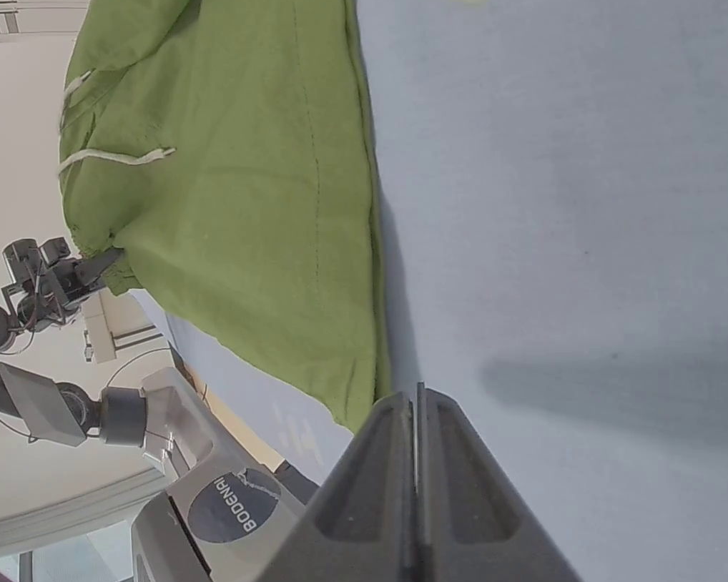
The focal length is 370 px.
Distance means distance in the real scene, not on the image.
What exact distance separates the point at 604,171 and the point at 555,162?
0.41 inches

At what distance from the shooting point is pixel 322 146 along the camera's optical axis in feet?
0.362

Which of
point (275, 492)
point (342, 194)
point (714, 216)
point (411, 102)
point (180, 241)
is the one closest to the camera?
point (714, 216)

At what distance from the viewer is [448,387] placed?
0.108 meters

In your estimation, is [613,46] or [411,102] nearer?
[613,46]

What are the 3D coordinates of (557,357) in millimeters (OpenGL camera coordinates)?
(43, -17, -78)

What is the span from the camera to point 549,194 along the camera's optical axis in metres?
0.068

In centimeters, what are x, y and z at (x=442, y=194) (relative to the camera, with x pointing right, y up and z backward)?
(2.0, 2.4, -8.9)

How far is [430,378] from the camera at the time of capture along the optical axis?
4.47 inches

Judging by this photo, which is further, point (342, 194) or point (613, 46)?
point (342, 194)

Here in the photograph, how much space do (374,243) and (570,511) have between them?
0.309ft

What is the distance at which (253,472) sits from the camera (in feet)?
1.014

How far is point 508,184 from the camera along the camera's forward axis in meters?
0.074

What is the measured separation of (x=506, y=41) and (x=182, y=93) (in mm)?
205

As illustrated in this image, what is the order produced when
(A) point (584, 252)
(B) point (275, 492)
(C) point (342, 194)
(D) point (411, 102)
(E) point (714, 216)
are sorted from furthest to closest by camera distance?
(B) point (275, 492) > (C) point (342, 194) > (D) point (411, 102) > (A) point (584, 252) > (E) point (714, 216)

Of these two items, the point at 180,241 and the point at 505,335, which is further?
the point at 180,241

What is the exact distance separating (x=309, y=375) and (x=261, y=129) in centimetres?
9.6

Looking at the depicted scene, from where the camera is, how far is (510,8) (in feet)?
0.192

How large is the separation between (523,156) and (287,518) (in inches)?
11.15

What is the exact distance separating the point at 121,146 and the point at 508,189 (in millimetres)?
282

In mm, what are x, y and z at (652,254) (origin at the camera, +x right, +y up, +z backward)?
(52, 4, -56)

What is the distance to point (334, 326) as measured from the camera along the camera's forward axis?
0.413ft

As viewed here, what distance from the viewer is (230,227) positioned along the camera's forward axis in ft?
0.518
